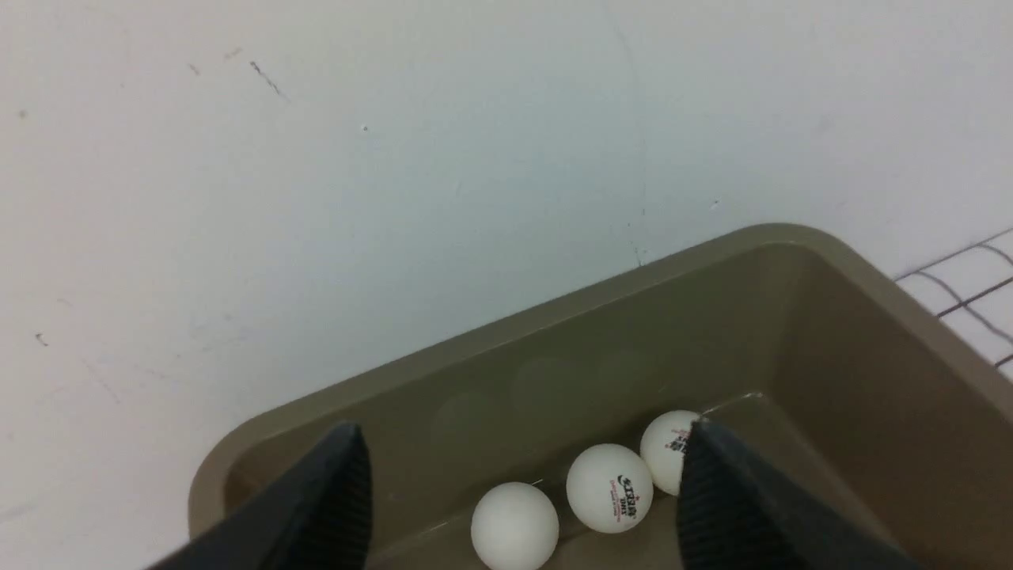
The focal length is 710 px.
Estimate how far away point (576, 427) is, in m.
0.339
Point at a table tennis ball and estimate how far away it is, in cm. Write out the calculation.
Pixel: (610, 489)
Endpoints: (589, 448), (629, 528)
Size in pixels = √((629 − 589)² + (528 − 448)²) = 89 px
Real size ≈ 3.8 cm
Depth = focal length × real size / size in pixels = 710 × 3.8 / 89 = 30.3 cm
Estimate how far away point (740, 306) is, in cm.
33.8
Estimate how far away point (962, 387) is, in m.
0.265
